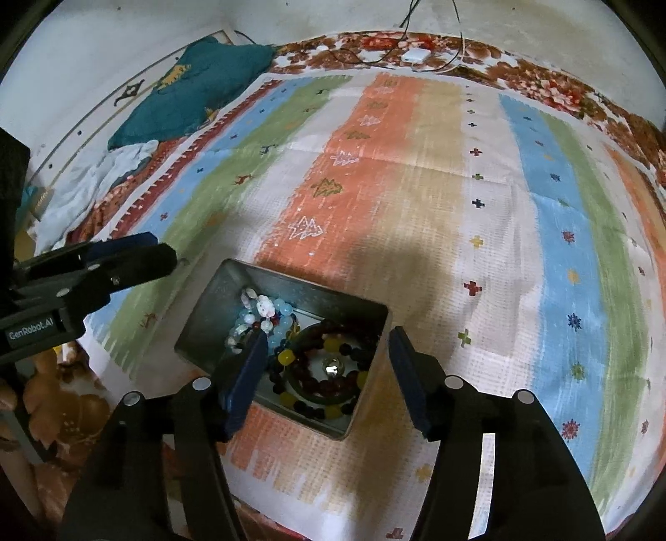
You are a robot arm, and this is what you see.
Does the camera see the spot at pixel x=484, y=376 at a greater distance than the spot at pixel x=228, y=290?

No

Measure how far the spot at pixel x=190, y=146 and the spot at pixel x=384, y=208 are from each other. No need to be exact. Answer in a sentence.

They're about 49 cm apart.

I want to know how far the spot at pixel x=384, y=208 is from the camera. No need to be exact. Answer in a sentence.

The depth is 29 cm.

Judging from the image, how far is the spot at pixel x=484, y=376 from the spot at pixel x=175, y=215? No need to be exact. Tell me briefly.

Around 46 cm, point to point.

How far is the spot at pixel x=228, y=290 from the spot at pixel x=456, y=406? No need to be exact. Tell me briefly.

About 20 cm apart.

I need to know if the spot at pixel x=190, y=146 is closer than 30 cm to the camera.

No

